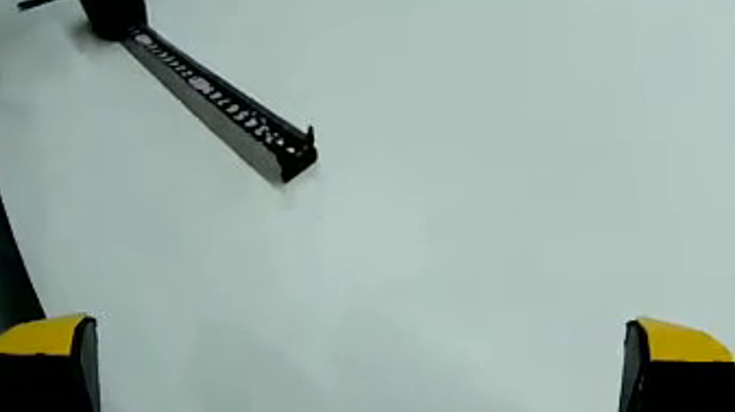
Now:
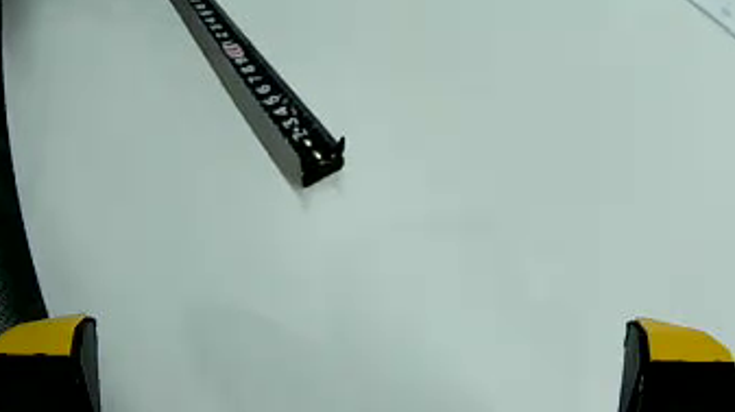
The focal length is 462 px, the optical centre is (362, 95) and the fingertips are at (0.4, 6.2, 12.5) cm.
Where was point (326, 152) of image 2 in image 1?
[299, 146]
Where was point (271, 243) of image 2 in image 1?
[257, 243]
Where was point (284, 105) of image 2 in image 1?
[254, 117]
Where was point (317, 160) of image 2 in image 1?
[292, 154]
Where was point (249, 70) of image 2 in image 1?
[217, 96]
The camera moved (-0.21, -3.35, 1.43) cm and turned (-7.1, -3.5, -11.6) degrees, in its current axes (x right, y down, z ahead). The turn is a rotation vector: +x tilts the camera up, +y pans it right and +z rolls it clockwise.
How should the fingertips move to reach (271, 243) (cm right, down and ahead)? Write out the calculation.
Match in image 1: (257, 243)
Lens distortion: small
Corrected for the turn = (257, 243) rotated by (7.1, 3.5, 11.6) degrees = (268, 161)
Disparity in y = 161 - 243 = -82 px
Pixels from centre = 161 - 95 = 66 px
Depth = (focal length * move down - pixels from centre * move ahead) / disparity = (462 * (-3.35) - 66 * 1.43) / (-82) = (-1547.7 - 94.38) / (-82) = -1642.08 / (-82) = 20.0 cm
Right of the camera ≈ -4.1 cm
Down from the camera ≈ 6.7 cm
Offset = (right, down, depth) - fingertips = (-4.1, 6.7, 20.0) - (0.4, 6.2, 12.5) = (-4.5, 0.5, 7.5) cm
Between the fingers? no
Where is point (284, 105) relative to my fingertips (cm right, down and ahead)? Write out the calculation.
Match in image 1: (254, 117)
Lens distortion: small
Corrected for the turn = (254, 117) rotated by (7.1, 3.5, 11.6) degrees = (286, 41)
Disparity in y = 41 - 105 = -64 px
Pixels from centre = 41 - 95 = -54 px
Depth = (focal length * move down - pixels from centre * move ahead) / disparity = (462 * (-3.35) - (-54) * 1.43) / (-64) = (-1547.7 - (-77.22)) / (-64) = -1470.48 / (-64) = 23.0 cm
Right of the camera = (x - centre x) * depth / focal length = (284 - 362) * 23.0 / 462 = -3.9 cm
Down from the camera = (y - centre y) * depth / focal length = (105 - 95) * 23.0 / 462 = 0.5 cm
Offset = (right, down, depth) - fingertips = (-3.9, 0.5, 23.0) - (0.4, 6.2, 12.5) = (-4.3, -5.7, 10.5) cm
Between the fingers? no
